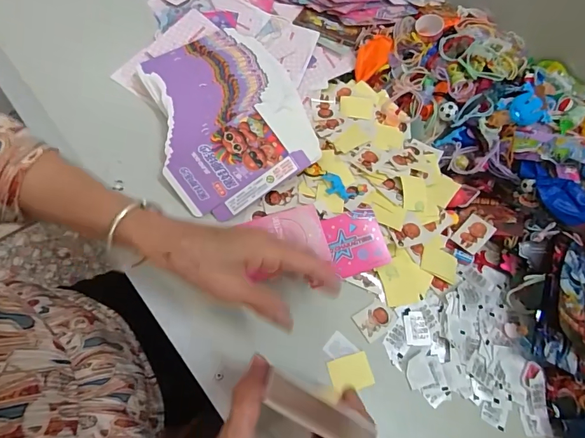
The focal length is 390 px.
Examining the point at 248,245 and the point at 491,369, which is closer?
the point at 248,245

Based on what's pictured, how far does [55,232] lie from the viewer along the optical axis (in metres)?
1.023

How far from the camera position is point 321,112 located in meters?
0.485

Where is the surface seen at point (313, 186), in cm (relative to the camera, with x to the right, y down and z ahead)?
(2.3, -3.6, 43.4)

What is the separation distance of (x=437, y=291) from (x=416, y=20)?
37.1 cm

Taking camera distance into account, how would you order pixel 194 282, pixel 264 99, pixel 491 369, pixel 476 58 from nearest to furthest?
pixel 194 282 → pixel 491 369 → pixel 264 99 → pixel 476 58

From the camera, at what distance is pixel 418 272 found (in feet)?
1.332

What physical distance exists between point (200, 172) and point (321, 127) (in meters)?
0.156

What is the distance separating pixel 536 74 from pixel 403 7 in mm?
198

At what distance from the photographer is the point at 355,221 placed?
0.405 metres

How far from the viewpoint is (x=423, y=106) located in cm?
49.4

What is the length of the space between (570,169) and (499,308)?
0.170 meters

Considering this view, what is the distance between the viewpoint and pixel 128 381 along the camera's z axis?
0.378 metres

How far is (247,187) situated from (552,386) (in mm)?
359

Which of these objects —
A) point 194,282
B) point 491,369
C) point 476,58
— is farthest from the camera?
point 476,58

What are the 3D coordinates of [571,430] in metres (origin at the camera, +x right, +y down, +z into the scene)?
(0.250, 0.189, 0.350)

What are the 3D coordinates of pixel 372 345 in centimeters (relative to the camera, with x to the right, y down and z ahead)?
(7.7, 12.2, 37.8)

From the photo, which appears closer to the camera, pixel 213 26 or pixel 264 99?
pixel 264 99

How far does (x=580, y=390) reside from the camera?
0.382m

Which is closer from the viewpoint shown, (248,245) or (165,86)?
(248,245)

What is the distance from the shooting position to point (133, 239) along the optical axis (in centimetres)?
28.2

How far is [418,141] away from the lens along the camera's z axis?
48.4 cm

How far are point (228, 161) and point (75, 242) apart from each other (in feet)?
2.590
